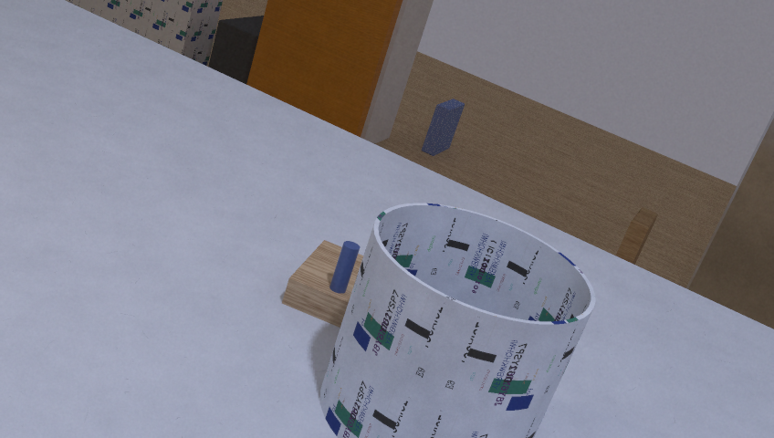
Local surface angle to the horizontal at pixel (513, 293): 90 degrees
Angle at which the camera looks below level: 23 degrees
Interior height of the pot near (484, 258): 162 mm
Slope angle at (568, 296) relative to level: 90 degrees
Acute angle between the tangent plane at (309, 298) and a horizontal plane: 90 degrees
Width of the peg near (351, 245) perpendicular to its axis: 17 mm
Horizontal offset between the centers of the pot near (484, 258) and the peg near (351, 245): 165 mm
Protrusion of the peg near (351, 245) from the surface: 50 mm
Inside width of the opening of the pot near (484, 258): 182 mm
